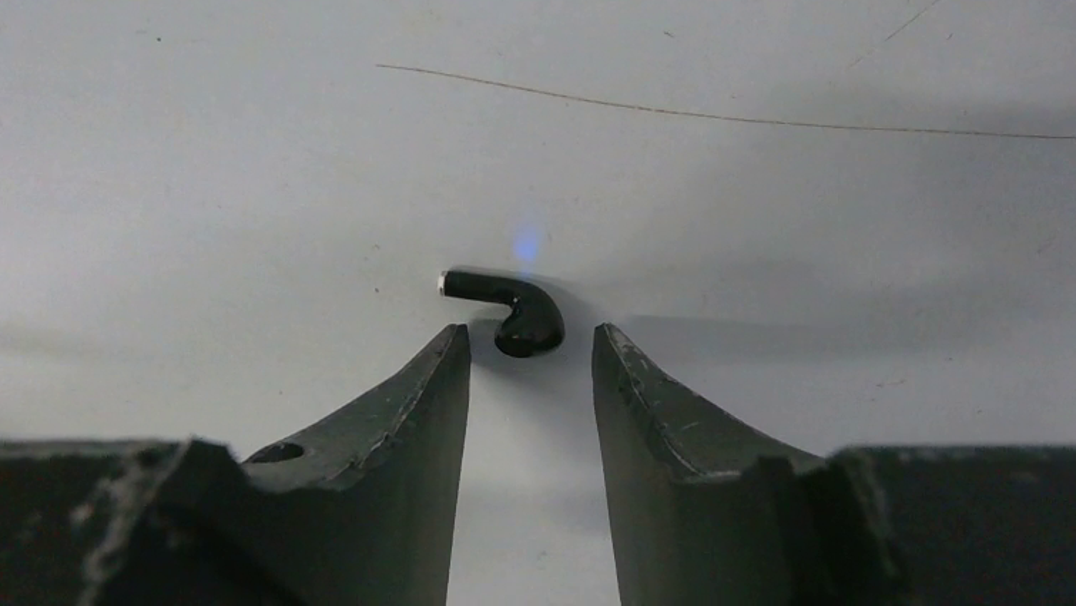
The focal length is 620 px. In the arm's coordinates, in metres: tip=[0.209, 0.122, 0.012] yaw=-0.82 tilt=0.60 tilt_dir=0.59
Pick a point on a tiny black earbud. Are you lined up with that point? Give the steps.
Tiny black earbud: at (529, 335)
Going straight down, the gripper lands at: (530, 336)
Error right in the image ≈ -0.001 m
Error up in the image ≈ 0.002 m
Image right, in the arm's axes = (cos(yaw), sin(yaw)) = (cos(-0.82), sin(-0.82)) = (0.682, -0.731)
Image up, in the arm's axes = (-sin(yaw), cos(yaw)) = (0.731, 0.682)
Move = error right × image right + error up × image up = -0.001 × (0.682, -0.731) + 0.002 × (0.731, 0.682) = (0.001, 0.002) m
New position = tip + move = (0.209, 0.122) + (0.001, 0.002) = (0.210, 0.124) m
Distance to move = √(0.001² + 0.002²) = 0.002 m
Lined up (within 0.02 m)? 0.002 < 0.02, so yes
